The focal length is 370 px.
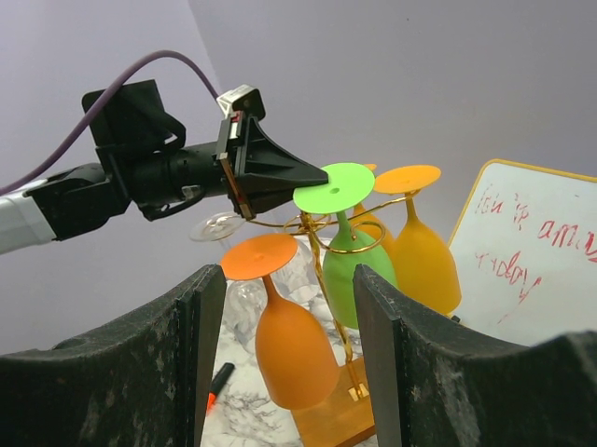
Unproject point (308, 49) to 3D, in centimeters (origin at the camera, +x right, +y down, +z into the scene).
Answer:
(1.5, -38.4, 79.1)

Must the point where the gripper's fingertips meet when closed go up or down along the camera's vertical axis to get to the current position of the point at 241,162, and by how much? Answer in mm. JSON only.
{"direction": "up", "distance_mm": 80}

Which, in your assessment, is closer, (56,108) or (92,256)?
(56,108)

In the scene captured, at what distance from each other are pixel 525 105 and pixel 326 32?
405 millimetres

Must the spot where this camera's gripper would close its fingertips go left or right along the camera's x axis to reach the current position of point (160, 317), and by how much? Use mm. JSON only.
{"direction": "left", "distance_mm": 29}

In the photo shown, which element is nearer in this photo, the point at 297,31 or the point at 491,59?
the point at 491,59

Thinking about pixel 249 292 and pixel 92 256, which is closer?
pixel 249 292

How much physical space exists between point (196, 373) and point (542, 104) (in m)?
0.678

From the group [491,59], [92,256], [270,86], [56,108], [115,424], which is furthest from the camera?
[270,86]

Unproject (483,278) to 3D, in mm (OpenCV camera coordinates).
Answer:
(295, 85, 588)

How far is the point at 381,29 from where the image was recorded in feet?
2.209

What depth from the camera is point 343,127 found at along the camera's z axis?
0.843 m

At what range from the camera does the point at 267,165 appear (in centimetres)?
35.3

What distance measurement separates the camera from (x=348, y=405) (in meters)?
0.541

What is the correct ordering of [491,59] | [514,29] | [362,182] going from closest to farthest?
1. [362,182]
2. [514,29]
3. [491,59]

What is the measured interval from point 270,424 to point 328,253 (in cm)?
37.9

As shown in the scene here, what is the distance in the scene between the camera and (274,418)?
1.901 ft

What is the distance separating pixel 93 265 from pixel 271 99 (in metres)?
0.579

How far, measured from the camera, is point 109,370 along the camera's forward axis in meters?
0.062

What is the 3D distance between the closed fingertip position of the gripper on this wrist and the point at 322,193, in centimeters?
18.9

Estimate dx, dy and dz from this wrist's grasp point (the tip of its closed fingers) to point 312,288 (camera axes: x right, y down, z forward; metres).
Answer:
(0.033, 0.126, 0.707)

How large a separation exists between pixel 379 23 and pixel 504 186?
37.2cm

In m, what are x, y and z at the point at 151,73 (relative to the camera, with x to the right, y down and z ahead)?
(-0.361, -0.369, 0.873)

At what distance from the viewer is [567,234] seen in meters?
0.487

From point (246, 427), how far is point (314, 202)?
443 millimetres

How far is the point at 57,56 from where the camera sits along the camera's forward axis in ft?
2.386

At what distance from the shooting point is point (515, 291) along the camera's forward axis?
1.755ft
